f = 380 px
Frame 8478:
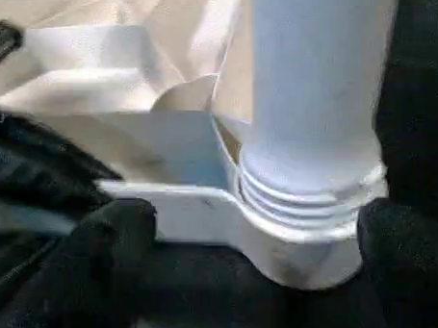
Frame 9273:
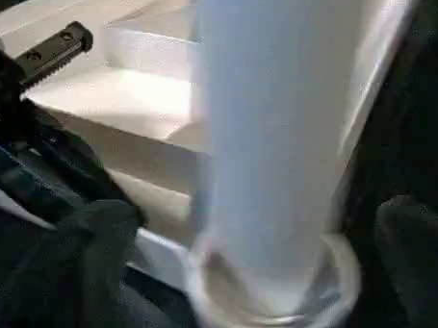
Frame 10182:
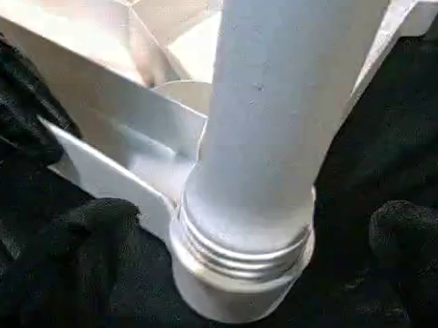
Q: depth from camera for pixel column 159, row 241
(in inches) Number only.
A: 7.5
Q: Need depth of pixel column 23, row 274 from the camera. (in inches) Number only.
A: 2.5
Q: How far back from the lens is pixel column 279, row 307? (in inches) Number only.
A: 6.6
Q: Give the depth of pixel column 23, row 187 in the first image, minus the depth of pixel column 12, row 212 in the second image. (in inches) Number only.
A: -2.3
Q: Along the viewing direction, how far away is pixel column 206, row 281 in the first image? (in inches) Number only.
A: 6.8
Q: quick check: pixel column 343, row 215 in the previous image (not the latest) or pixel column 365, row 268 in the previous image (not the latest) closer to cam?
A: pixel column 365, row 268 in the previous image (not the latest)
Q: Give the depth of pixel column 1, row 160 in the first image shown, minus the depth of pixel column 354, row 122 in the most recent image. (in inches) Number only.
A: -4.0
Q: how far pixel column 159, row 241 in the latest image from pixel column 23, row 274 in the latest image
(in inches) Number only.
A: 5.0
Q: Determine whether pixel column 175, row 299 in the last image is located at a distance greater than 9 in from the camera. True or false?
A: False.
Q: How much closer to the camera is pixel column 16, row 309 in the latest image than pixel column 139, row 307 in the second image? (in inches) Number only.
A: 4.8
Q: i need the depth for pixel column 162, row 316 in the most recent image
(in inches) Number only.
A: 6.3
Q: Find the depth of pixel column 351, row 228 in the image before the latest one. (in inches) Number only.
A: 8.4
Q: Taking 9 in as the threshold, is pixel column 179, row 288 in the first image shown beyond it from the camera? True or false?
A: False.
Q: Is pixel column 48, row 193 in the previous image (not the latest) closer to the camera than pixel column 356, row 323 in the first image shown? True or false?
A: False.
